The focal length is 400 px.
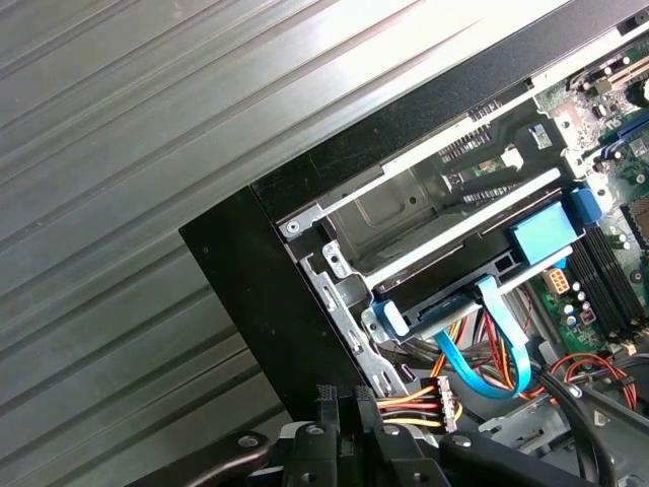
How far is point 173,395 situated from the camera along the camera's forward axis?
0.342m

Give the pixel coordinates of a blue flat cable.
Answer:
[521,363]

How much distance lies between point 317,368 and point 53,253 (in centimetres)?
28.5

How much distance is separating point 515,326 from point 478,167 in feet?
0.425

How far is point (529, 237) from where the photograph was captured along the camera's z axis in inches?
7.31

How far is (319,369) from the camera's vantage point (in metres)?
0.169

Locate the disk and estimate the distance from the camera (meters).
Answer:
(548, 238), 0.186 meters

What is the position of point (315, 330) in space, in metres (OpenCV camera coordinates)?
(-0.004, 0.034, 0.168)

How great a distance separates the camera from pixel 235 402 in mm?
344

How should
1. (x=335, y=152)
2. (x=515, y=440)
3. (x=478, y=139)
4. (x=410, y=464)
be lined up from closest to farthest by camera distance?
(x=410, y=464) < (x=335, y=152) < (x=478, y=139) < (x=515, y=440)

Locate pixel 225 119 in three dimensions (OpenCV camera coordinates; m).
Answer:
(-0.083, -0.109, 0.337)

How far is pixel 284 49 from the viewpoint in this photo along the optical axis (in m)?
0.336

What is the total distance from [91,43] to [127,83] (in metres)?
0.043

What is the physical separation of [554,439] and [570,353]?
79 millimetres

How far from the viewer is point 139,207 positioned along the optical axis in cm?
33.7

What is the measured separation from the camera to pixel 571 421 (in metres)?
0.274

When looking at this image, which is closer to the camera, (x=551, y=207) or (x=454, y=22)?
(x=551, y=207)

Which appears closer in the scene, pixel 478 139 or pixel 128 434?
pixel 478 139

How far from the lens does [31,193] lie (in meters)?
0.333
